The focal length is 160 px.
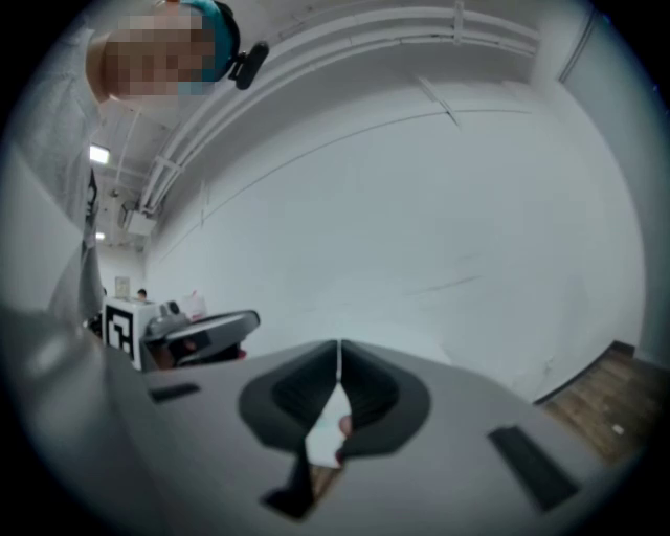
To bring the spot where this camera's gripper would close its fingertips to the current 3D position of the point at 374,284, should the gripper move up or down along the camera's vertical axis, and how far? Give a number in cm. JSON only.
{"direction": "down", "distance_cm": 4.7}

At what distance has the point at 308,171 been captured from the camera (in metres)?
0.95

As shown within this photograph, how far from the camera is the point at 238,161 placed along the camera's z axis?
1.27 metres

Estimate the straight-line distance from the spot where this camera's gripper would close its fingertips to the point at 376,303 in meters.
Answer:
0.74

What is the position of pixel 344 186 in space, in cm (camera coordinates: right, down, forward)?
(4.5, -45.8, 86.9)

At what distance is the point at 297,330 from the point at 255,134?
185.3cm

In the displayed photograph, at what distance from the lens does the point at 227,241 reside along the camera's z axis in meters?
1.20

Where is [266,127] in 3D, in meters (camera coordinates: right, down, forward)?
(-0.697, -1.358, 1.182)

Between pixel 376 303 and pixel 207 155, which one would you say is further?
pixel 207 155

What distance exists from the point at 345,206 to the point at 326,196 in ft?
0.49

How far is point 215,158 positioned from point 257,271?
5.694 feet

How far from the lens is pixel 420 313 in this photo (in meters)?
0.72

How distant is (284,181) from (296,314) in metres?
0.92

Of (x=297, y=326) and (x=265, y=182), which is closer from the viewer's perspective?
(x=297, y=326)

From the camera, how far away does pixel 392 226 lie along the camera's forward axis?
0.78 meters

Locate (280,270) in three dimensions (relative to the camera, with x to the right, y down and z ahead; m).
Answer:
(-0.374, 0.037, 0.997)

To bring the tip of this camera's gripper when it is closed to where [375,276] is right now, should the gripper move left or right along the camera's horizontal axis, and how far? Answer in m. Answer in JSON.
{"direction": "right", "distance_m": 0.204}

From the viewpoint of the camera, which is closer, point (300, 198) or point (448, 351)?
point (448, 351)

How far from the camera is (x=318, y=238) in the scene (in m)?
0.91

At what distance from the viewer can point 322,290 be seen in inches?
35.23

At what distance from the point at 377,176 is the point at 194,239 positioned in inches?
78.31

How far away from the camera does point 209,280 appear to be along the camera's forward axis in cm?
129.0

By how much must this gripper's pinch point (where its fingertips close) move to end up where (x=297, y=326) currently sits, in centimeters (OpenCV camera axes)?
(-24.2, 33.4, 83.9)

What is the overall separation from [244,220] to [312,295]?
0.83 metres

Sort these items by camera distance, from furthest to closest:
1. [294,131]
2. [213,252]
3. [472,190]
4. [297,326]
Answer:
[213,252] > [294,131] > [297,326] > [472,190]

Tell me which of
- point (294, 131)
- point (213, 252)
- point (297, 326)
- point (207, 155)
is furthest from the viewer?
point (207, 155)

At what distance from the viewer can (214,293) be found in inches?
49.64
